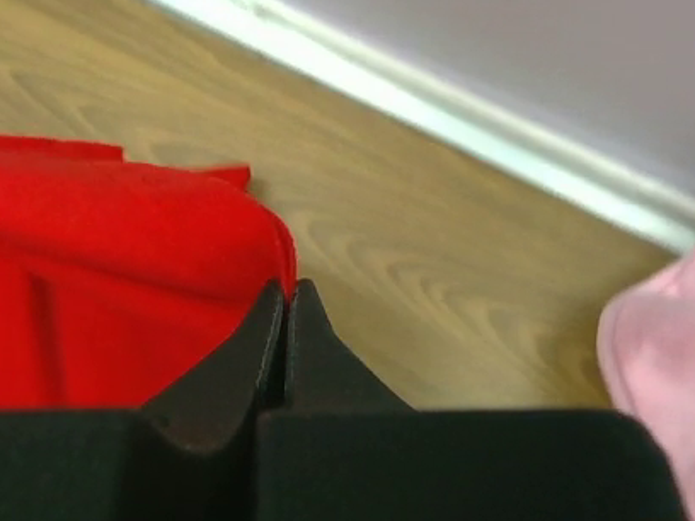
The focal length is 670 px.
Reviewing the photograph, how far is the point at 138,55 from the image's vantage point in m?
0.33

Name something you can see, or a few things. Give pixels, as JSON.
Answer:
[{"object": "red hem", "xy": [22, 273]}]

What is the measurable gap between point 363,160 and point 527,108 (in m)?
0.08

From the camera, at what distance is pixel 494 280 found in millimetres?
293

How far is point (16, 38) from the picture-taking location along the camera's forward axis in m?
0.34

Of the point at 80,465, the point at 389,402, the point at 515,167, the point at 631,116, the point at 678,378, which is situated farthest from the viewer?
the point at 515,167

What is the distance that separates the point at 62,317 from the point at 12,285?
0.102 ft

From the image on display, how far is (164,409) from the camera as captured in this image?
0.08 meters

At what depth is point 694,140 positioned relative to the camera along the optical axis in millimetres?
274

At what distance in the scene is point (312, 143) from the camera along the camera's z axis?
0.31 metres

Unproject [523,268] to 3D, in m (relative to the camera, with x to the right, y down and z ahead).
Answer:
(0.076, 0.003, 0.293)

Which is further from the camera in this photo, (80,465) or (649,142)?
(649,142)

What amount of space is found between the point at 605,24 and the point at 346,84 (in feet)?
0.41

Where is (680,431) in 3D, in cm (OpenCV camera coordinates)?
(9.8, 5.0, 20.5)

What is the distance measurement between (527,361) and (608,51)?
0.13m

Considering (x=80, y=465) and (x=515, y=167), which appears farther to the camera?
(x=515, y=167)

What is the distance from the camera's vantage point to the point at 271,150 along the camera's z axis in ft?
1.02

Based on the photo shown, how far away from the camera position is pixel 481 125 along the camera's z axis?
310mm
